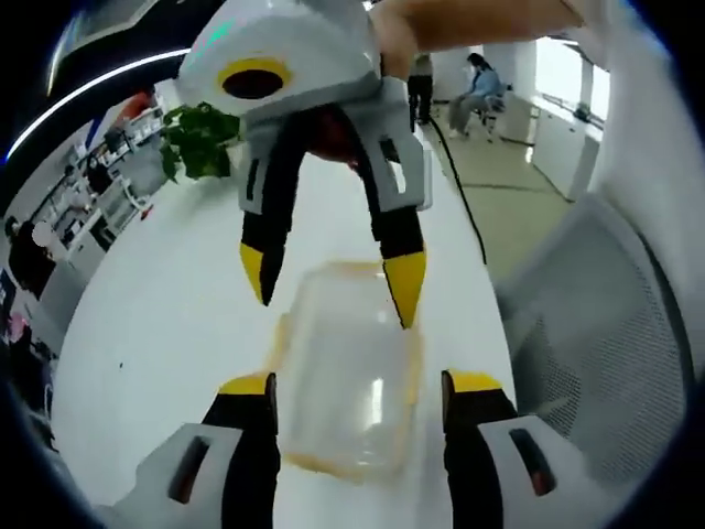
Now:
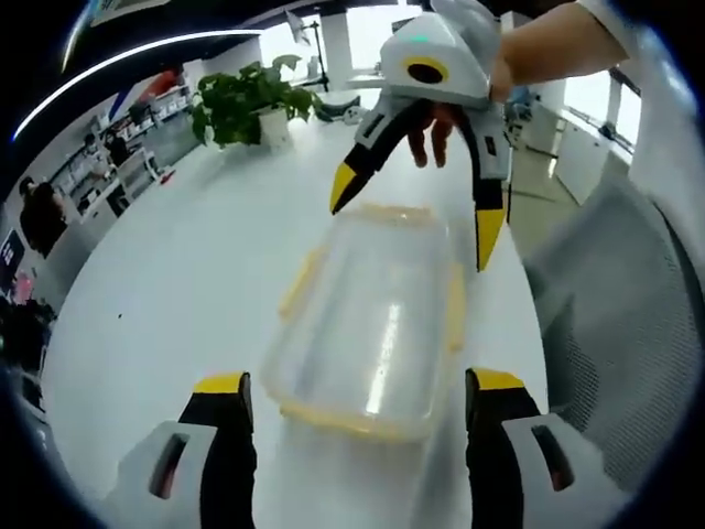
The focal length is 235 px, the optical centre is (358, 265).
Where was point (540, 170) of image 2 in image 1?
[517, 160]
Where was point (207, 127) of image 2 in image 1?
[177, 163]
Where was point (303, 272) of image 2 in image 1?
[279, 324]
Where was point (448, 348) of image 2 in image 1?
[417, 390]
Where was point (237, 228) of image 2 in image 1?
[215, 276]
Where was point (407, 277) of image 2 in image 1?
[376, 323]
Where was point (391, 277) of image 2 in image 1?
[361, 324]
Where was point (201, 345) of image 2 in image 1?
[199, 397]
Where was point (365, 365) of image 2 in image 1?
[342, 410]
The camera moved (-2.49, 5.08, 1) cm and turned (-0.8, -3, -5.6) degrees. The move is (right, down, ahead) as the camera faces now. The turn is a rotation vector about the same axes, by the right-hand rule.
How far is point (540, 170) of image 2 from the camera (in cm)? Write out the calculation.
In image 1: (517, 160)
Lens distortion: too large to triangulate
Estimated depth ≈ 197.3 cm
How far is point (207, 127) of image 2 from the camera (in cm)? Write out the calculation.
In image 1: (177, 163)
Lens distortion: too large to triangulate
Estimated depth ≈ 42.7 cm
